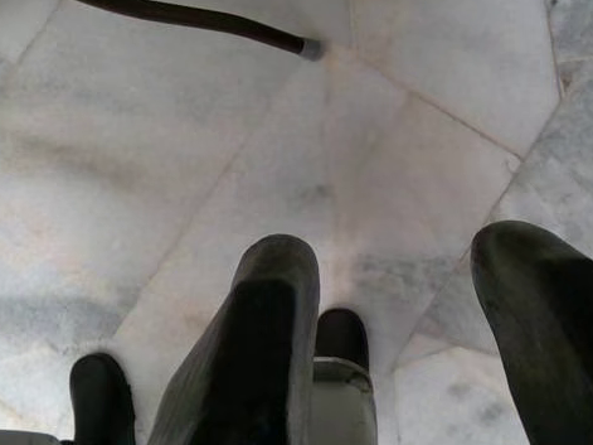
The pale marble floor at 351,93 is how far from the camera? No need to be exact. Tell me briefly.
Somewhere near 663 mm.
What's the camera depth reading for the surface at 181,312? No need to be exact. Tell me briefly.
Around 671 mm.
Check whether the distance from the camera to the surface at 428,149 is below 1000 mm. (Y/N)
Y
So how far away from us is the surface at 90,240 in this picture? No need to be exact. Tell me briefly.
About 695 mm.
Judge whether the surface at 192,48 lies more than 1000 mm away from the camera. (Y/N)
N
What's the z-distance of the surface at 587,47 from the camera? No need to be exact. Tell me briefly.
The camera is 632 mm from the surface at 587,47.
how far apart the pale marble floor at 351,93 and the surface at 192,48
No need to be exact. Tell me briefly.
About 222 mm, straight-line.
